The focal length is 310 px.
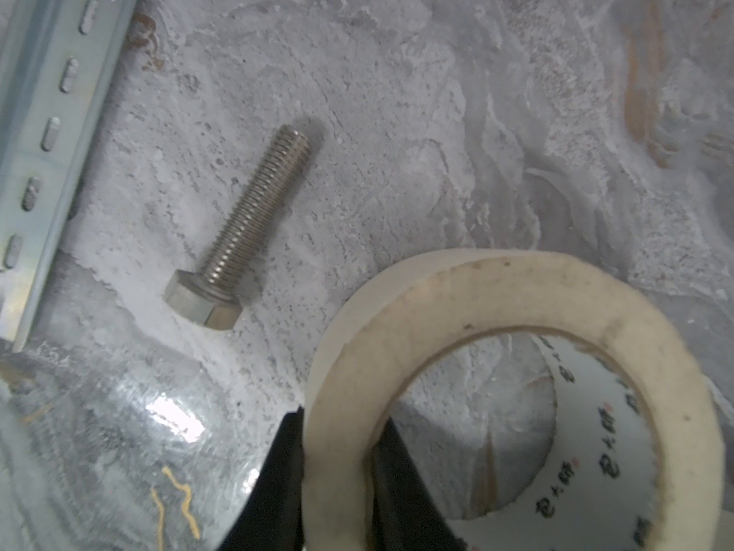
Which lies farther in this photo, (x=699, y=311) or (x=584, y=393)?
(x=699, y=311)

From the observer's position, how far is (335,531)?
7.7cm

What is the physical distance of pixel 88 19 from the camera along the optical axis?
9.2 centimetres

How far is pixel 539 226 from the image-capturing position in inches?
4.69

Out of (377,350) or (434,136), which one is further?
(434,136)

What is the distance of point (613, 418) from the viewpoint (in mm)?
102

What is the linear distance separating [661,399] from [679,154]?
8.9 centimetres

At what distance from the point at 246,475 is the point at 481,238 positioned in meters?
0.119

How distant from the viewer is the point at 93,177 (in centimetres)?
9.8

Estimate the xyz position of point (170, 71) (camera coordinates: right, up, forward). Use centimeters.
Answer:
(-6.8, 6.6, 9.8)

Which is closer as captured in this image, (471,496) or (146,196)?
(146,196)

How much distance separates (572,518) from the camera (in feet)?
0.360

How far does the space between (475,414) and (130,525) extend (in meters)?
0.132

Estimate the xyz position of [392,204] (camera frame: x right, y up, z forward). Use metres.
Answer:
(0.009, 0.024, 0.112)

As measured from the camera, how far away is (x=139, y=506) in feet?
0.359

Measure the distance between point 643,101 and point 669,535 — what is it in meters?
0.129

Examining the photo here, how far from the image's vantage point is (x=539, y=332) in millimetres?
84

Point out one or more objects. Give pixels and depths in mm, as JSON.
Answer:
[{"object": "slotted metal rail", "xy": [20, 158], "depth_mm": 93}, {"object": "steel bolt", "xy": [239, 219], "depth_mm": 94}]
